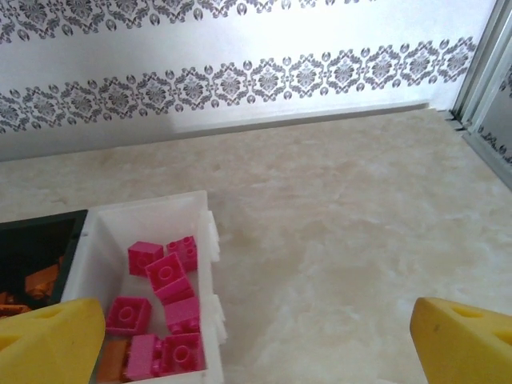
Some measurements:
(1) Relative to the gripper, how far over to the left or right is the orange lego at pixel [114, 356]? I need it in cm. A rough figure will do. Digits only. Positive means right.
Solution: -12
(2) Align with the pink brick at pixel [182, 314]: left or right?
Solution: left
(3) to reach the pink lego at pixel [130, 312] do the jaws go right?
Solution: no
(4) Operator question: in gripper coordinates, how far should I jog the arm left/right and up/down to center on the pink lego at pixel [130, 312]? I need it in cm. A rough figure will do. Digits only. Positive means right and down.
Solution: (-12, 16)
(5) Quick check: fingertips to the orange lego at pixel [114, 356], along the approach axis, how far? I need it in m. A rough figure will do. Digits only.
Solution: 0.11
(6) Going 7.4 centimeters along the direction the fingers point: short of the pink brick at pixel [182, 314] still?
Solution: yes
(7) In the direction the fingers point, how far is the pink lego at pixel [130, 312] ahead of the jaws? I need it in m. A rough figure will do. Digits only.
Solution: 0.15
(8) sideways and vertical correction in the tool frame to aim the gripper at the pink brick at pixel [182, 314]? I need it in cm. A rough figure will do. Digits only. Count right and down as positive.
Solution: (-7, 14)
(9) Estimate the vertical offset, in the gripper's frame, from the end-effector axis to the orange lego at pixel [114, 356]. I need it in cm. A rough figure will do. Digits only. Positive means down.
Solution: 16
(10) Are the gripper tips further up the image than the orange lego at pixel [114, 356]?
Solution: yes
